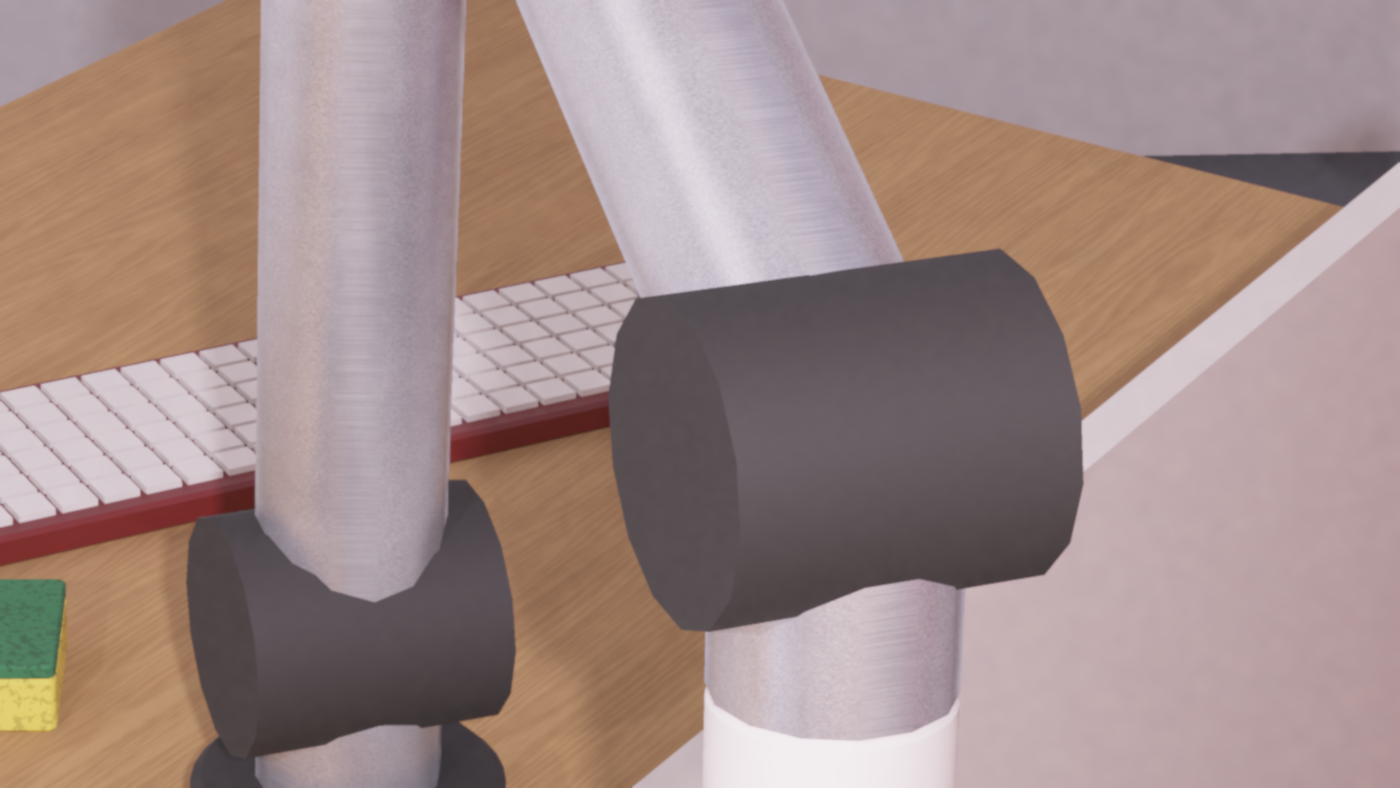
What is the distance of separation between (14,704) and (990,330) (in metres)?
0.656

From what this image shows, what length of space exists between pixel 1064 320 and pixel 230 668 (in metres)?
0.626

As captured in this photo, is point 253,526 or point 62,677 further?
point 62,677

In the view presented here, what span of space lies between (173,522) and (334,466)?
1.134ft

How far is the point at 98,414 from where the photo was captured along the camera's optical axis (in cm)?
182.8

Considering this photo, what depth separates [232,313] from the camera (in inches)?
77.43

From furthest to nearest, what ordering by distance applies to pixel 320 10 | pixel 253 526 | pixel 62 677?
1. pixel 62 677
2. pixel 253 526
3. pixel 320 10

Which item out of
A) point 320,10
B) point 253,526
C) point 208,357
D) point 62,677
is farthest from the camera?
point 208,357

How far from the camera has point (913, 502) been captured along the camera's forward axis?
3.443 feet

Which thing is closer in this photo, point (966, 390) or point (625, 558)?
point (966, 390)

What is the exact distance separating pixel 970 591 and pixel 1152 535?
0.562ft

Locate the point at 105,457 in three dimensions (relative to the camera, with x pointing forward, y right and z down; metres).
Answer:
(1.792, -0.251, 0.027)

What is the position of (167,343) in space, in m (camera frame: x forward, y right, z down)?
(1.935, -0.243, -0.023)

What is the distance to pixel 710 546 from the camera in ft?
3.452

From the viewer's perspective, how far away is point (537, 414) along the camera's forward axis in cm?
185.2

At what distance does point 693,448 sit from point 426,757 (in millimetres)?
485

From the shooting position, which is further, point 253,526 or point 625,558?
point 625,558

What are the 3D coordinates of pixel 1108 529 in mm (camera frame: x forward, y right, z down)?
(1653, 159, 53)

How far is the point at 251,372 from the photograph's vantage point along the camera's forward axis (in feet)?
6.140

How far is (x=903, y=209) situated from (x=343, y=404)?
721 mm

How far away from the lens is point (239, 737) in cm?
148.6

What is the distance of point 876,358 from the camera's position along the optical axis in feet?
3.439

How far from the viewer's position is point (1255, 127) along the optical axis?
15.311 feet
